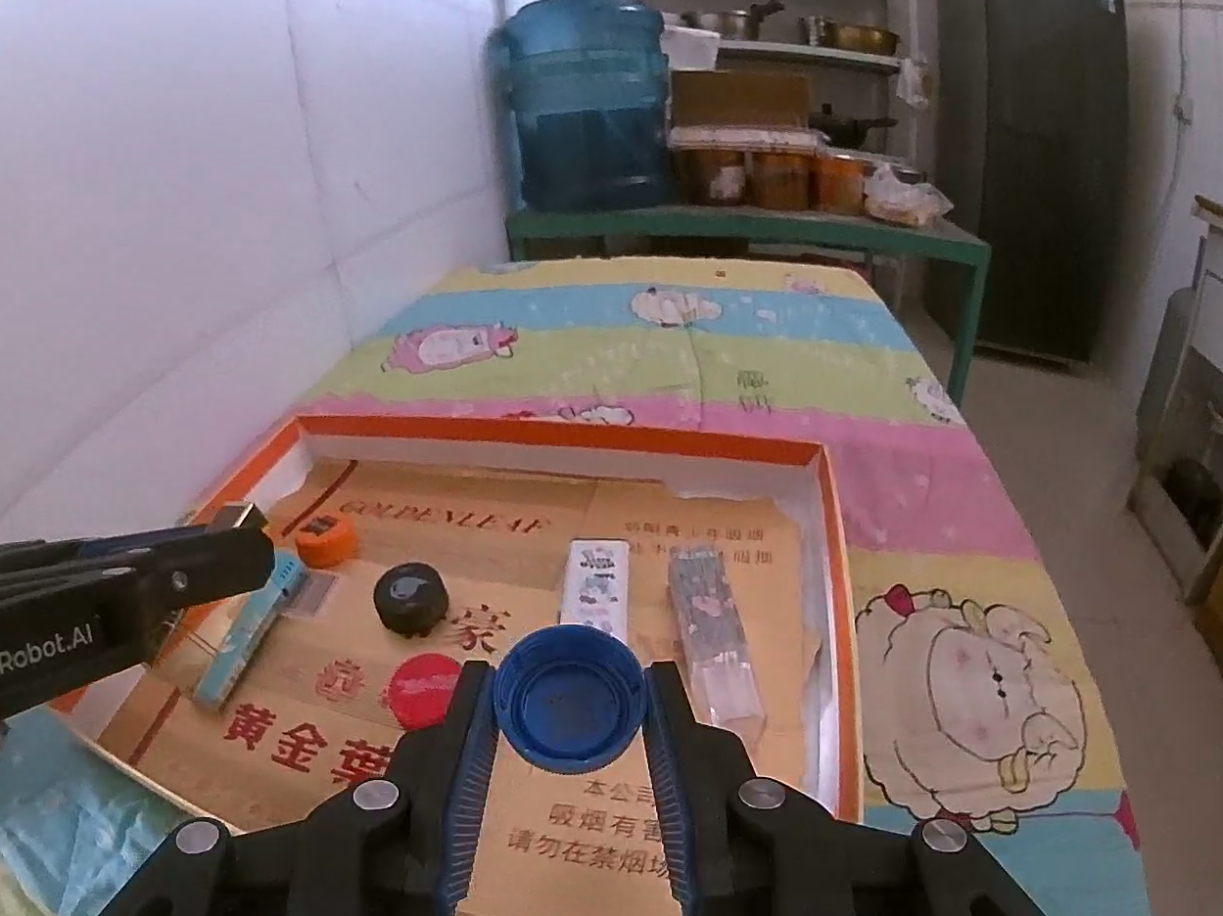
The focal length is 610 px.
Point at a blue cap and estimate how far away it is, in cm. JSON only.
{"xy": [566, 689], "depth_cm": 11.6}
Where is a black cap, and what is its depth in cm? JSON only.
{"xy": [408, 596], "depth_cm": 23.2}
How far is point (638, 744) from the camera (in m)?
0.192
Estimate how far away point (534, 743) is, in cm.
11.2
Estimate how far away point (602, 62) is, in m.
0.750
